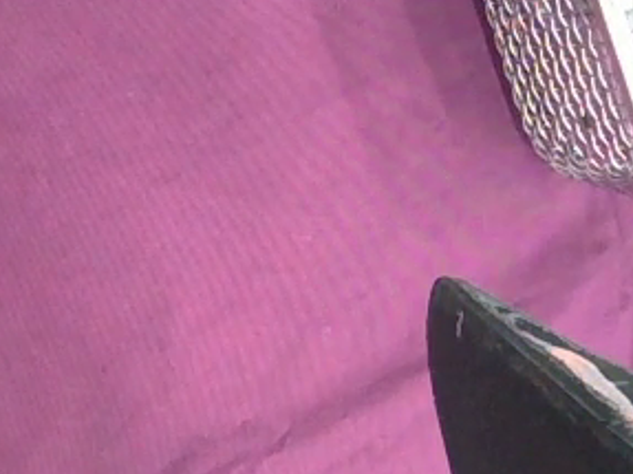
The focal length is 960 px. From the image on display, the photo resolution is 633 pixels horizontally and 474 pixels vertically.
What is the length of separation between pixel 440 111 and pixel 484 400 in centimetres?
22.1

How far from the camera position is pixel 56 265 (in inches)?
11.24

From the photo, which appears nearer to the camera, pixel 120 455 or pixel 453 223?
pixel 120 455

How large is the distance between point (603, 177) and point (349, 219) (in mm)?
82

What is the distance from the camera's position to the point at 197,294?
0.308m

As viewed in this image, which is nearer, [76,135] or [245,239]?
[76,135]

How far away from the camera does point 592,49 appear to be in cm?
29.1

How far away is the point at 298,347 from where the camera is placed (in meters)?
0.328

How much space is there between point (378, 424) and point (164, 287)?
0.095 meters

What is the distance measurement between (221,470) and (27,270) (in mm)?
96

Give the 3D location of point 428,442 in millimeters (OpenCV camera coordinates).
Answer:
(38, 73, 356)

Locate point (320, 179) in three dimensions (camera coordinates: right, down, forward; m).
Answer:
(0.000, -0.019, 0.322)

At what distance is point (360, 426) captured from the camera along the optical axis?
34.3 cm

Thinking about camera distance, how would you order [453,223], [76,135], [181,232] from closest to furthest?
[76,135] → [181,232] → [453,223]

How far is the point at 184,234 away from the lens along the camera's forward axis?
0.303 m

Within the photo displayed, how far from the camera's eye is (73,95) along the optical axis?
0.918 ft

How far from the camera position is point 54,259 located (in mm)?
285

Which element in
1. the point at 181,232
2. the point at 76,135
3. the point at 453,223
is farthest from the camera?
the point at 453,223

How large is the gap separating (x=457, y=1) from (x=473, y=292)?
0.714ft

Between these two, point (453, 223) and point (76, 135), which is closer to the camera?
point (76, 135)

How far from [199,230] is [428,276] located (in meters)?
0.088

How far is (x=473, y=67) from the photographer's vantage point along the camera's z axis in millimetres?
342

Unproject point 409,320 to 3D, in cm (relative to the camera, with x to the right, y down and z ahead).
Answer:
(3.0, 2.9, 34.5)
